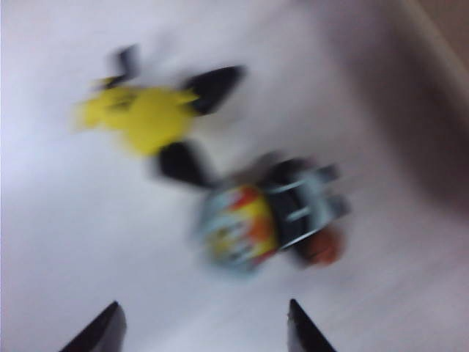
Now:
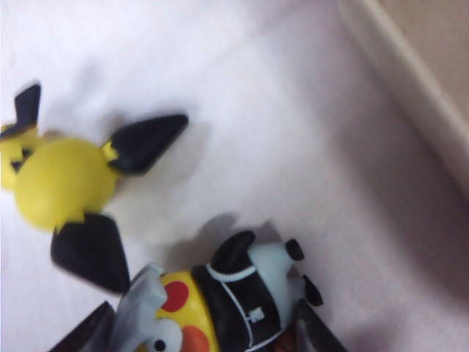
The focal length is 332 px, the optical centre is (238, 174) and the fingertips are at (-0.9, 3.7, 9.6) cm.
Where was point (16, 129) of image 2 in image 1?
[119, 80]
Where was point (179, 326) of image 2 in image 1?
[251, 214]
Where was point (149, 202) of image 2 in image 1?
[214, 139]
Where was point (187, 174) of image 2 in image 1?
[242, 116]
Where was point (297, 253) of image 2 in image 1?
[332, 174]
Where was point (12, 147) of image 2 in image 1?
[118, 92]
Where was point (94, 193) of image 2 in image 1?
[181, 127]
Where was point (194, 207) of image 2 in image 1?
[249, 142]
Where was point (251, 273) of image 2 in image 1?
[300, 184]
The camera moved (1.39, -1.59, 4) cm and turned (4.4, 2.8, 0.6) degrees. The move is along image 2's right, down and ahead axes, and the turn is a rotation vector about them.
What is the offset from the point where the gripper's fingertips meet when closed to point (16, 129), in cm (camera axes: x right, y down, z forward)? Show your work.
In image 1: (119, 80)
Lens distortion: small
With the camera's turn undone = (119, 80) rotated by (-4.4, -2.8, -0.6) degrees = (102, 107)
Disparity in x = 102 − 16 = 86 px
Pixels from centre = 102 − 238 = -136 px
Depth = (focal length × move right − pixels from centre × move ahead) / disparity = (332 × 1.39 − (-136) × 4) / 86 = (461.48 − (-544)) / 86 = 1005.48 / 86 = 11.7 cm
Right of the camera = (x − centre x) × depth / focal length = (16 − 238) × 11.7 / 332 = -7.8 cm
Down from the camera = (y − centre y) × depth / focal length = (129 − 174) × 11.7 / 332 = -1.6 cm
Offset = (right, down, depth) − fingertips = (-7.8, -1.6, 11.7) − (-0.9, 3.7, 9.6) = (-6.9, -5.3, 2.1) cm
Between the fingers? no
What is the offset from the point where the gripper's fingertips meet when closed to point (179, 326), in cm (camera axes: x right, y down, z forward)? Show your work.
In image 1: (251, 214)
Lens distortion: small
With the camera's turn undone = (251, 214) rotated by (-4.4, -2.8, -0.6) degrees = (235, 240)
Disparity in y = 240 − 326 = -86 px
Pixels from centre = 240 − 174 = 66 px
Depth = (focal length × move down − pixels from centre × move ahead) / disparity = (332 × (-1.59) − 66 × 4) / (-86) = (-527.88 − 264) / (-86) = -791.88 / (-86) = 9.2 cm
Right of the camera = (x − centre x) × depth / focal length = (179 − 238) × 9.2 / 332 = -1.6 cm
Down from the camera = (y − centre y) × depth / focal length = (326 − 174) × 9.2 / 332 = 4.2 cm
Offset = (right, down, depth) − fingertips = (-1.6, 4.2, 9.2) − (-0.9, 3.7, 9.6) = (-0.7, 0.5, -0.4) cm
Between the fingers? yes
